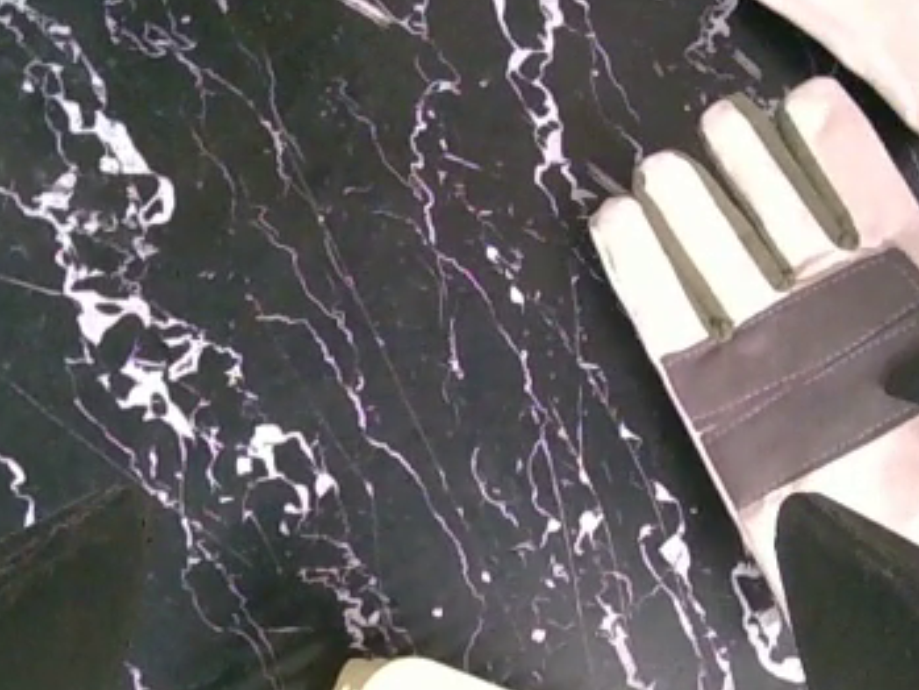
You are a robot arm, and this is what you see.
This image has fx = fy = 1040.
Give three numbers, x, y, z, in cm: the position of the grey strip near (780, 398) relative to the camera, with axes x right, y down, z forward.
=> (14.1, 0.7, 46.1)
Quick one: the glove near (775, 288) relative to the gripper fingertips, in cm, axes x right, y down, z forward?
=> (14.2, -6.2, 31.8)
